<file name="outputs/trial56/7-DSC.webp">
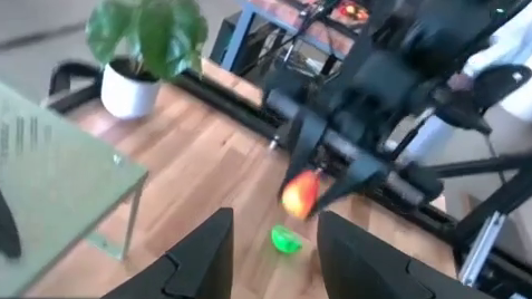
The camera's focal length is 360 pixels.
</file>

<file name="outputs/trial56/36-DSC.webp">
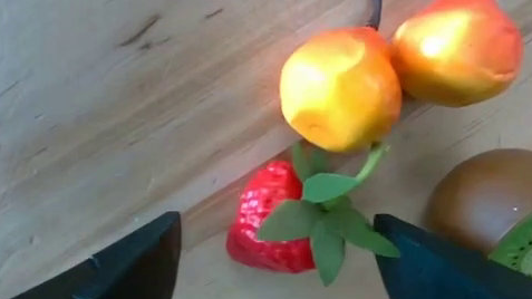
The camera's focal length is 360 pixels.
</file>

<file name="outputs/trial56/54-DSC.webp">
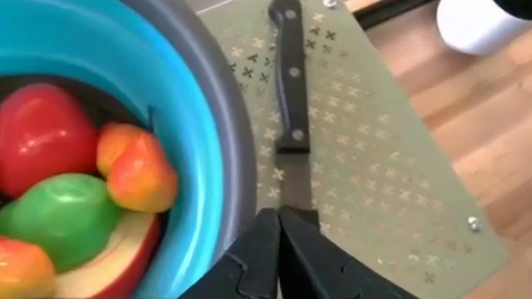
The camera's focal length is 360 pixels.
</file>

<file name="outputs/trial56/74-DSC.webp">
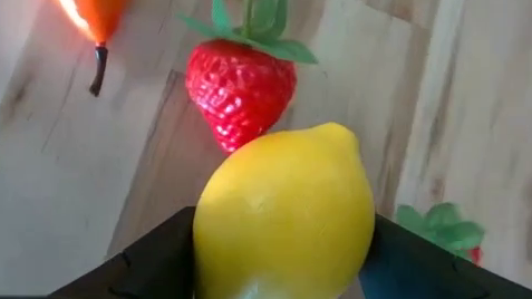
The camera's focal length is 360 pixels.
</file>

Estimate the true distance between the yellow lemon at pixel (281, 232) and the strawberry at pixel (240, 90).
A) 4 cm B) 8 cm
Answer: A
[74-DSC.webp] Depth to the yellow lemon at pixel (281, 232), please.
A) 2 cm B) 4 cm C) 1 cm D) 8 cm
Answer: D
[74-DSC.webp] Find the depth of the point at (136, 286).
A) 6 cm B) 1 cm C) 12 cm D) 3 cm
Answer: A
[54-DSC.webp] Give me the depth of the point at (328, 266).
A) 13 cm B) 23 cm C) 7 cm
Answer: C
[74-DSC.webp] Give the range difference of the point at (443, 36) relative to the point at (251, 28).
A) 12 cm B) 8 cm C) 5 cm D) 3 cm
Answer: C
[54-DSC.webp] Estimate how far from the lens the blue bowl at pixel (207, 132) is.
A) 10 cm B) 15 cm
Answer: B
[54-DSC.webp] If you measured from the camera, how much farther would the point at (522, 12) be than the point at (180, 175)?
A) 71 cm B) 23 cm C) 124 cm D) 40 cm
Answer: B
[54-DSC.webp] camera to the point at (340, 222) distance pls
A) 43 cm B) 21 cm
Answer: B
